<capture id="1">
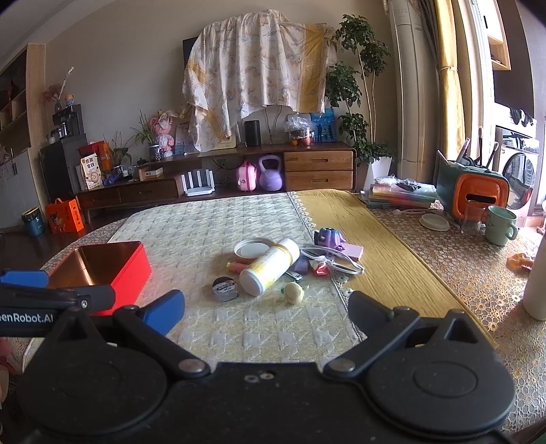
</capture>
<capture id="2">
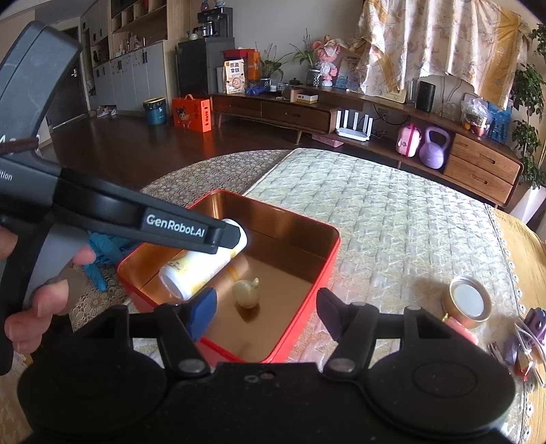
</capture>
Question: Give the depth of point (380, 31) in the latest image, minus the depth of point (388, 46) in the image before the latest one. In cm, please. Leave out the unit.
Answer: -22.9

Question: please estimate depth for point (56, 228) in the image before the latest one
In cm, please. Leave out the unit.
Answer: 192.5

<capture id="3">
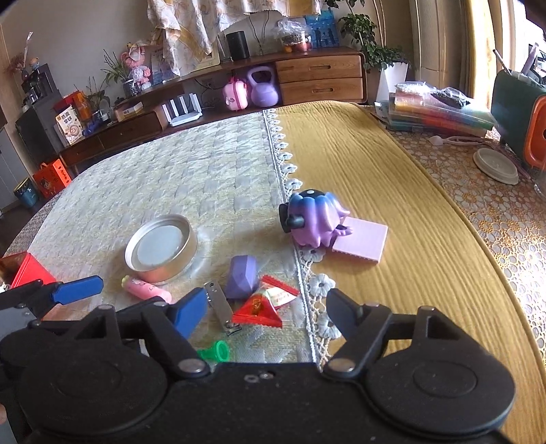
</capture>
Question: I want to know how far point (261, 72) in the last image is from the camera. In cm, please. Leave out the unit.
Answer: 132.7

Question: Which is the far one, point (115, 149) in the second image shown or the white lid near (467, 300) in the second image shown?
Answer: point (115, 149) in the second image shown

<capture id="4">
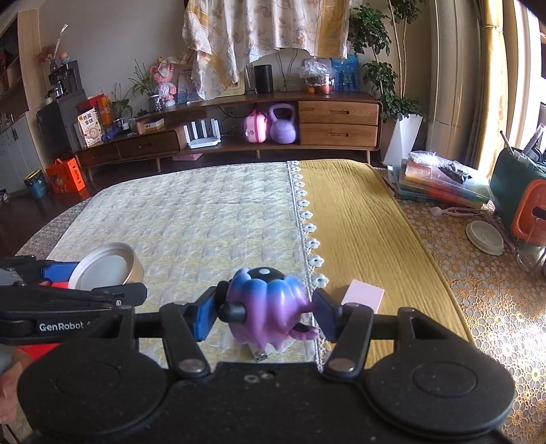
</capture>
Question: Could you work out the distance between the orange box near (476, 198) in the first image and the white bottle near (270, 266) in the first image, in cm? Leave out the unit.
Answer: 53.8

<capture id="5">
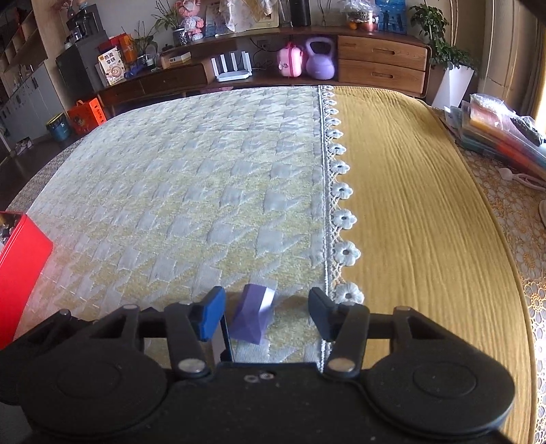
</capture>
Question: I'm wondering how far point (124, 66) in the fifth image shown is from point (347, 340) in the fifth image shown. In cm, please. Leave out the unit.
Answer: 244.9

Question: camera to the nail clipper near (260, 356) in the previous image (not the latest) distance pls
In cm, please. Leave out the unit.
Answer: 22.3

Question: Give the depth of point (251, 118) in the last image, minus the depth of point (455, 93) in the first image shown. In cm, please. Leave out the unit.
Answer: -78.7

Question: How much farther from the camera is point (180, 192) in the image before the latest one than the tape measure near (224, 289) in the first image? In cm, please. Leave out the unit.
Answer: 14.4

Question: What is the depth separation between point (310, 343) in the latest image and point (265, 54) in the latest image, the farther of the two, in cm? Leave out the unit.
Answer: 130.2

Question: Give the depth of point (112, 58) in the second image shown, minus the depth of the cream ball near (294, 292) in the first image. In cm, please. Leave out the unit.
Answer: 230.5

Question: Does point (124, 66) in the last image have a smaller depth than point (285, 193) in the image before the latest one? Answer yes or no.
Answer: No

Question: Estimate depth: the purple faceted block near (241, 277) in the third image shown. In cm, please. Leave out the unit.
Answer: 19.5

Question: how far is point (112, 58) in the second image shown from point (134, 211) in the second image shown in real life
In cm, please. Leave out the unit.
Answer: 437.0

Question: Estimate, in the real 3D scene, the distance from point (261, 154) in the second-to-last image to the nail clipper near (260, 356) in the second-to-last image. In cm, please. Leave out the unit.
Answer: 165.5

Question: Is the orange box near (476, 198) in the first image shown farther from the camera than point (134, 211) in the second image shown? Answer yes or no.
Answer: Yes

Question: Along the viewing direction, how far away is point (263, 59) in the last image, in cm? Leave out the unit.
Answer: 146.8

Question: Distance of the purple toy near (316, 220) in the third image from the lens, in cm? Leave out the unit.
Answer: 18.9

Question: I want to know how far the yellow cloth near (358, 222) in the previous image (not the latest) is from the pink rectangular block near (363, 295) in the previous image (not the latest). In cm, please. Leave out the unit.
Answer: 15.3

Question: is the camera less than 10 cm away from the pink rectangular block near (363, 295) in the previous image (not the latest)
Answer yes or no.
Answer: No

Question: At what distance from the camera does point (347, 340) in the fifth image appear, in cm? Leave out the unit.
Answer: 6.8

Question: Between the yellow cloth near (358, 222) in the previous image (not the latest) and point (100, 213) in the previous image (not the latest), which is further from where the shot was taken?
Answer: point (100, 213) in the previous image (not the latest)

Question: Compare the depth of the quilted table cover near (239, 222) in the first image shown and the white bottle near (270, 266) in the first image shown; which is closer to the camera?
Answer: white bottle

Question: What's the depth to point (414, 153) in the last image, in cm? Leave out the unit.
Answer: 25.3

